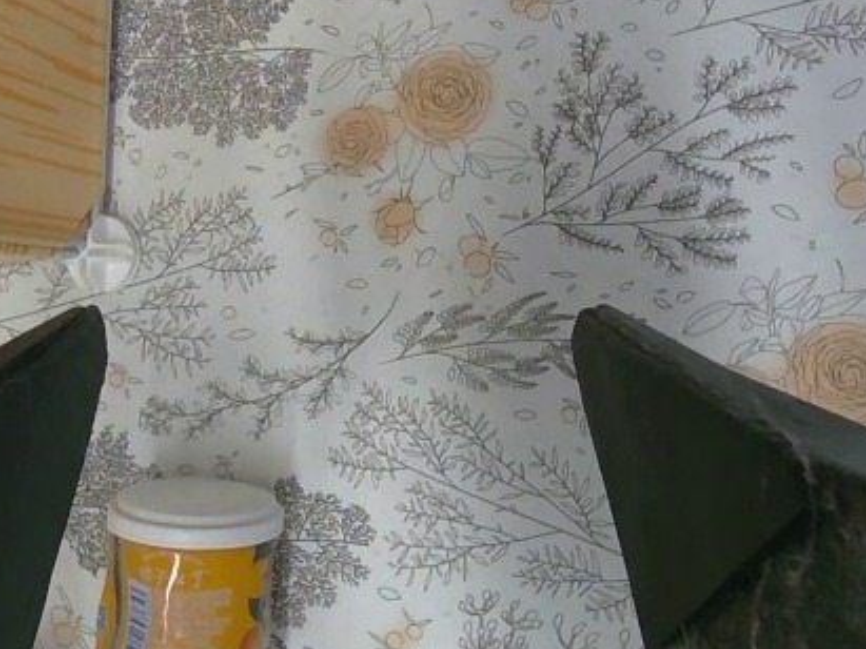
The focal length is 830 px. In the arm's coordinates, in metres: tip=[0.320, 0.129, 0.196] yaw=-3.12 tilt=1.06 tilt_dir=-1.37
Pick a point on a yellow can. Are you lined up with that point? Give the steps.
Yellow can: at (184, 616)
Where the gripper would land, going straight down: (487, 337)
Gap right in the picture ≈ -0.097 m
Gap up in the picture ≈ -0.096 m
Picture right, in the arm's axes = (cos(yaw), sin(yaw)) = (cos(-3.12), sin(-3.12)) = (-1.000, -0.022)
Picture up, in the arm's axes = (-sin(yaw), cos(yaw)) = (0.022, -1.000)
Move = gap right × picture right + gap up × picture up = -0.097 × (-1.000, -0.022) + (-0.096) × (0.022, -1.000) = (0.095, 0.098) m
New position = tip + move = (0.320, 0.129) + (0.095, 0.098) = (0.415, 0.227) m
Distance to move = √(0.095² + 0.098²) = 0.136 m
Lined up (within 0.02 m)? 0.136 ≥ 0.02, so no
